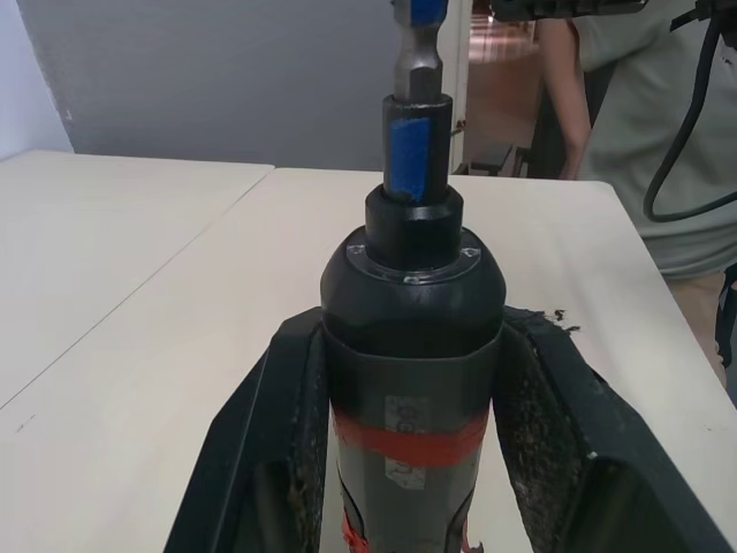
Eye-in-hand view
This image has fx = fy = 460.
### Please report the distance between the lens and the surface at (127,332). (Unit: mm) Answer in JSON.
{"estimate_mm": 298}

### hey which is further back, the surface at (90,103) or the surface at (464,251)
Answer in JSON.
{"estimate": "surface at (90,103)"}

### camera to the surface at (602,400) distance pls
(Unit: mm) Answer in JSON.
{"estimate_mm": 63}

